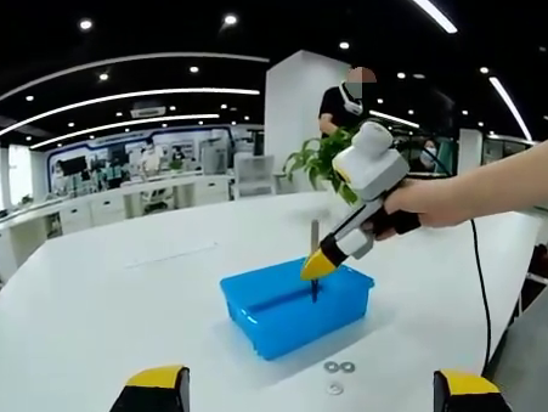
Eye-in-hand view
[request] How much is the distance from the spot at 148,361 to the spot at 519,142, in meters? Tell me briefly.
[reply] I get 6.223 m.
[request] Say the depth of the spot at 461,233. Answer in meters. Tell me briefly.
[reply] That's 0.628 m.
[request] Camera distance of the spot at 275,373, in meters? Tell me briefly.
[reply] Maybe 0.218 m.
